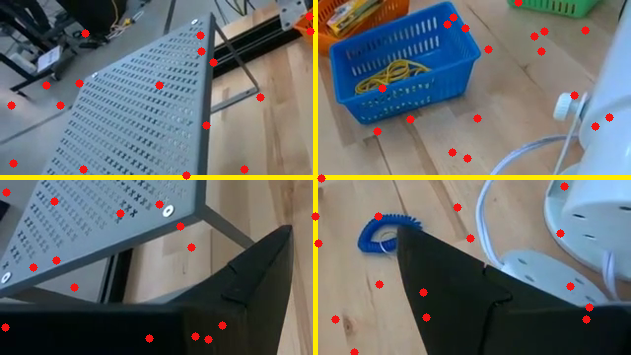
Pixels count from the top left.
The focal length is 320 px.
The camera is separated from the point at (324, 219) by 34.8 cm.
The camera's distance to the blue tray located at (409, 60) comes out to 40.9 cm.
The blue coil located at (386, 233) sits 31.2 cm from the camera.
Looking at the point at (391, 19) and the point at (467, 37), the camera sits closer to the point at (467, 37).
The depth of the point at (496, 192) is 29.3 cm.
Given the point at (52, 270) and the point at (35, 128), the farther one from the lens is the point at (35, 128).
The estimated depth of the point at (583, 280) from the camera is 22.2 cm.
